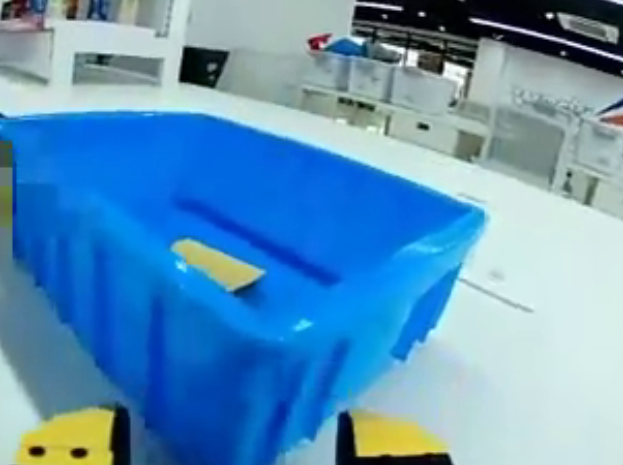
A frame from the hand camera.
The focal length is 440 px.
farther one between the box at (220, 306) and the point at (325, 25) - The point at (325, 25)
farther one between the point at (77, 81) and the point at (381, 218) - The point at (77, 81)
farther one between the point at (564, 176) and the point at (419, 199) - The point at (564, 176)
farther one between the point at (348, 238) and the point at (116, 296) - The point at (348, 238)
range the box at (220, 306) to the point at (419, 199) - 16 cm
Distance (the point at (77, 81), the point at (564, 176)) - 203 cm
